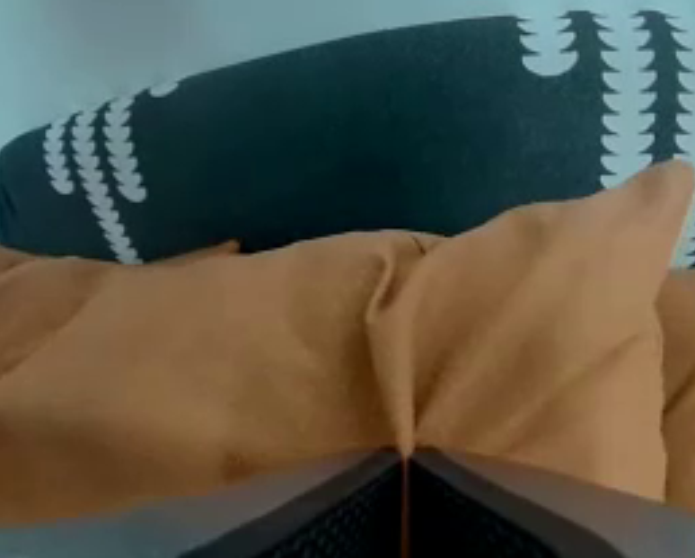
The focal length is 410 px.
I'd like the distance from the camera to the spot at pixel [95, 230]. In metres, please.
0.513 metres.
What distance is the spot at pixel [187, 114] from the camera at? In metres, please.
0.393 metres.
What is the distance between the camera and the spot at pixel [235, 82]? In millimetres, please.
368 millimetres.
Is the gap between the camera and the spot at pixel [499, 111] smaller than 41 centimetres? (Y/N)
Y.
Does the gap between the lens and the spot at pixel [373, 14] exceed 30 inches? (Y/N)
N.
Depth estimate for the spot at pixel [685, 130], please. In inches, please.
9.6 inches.
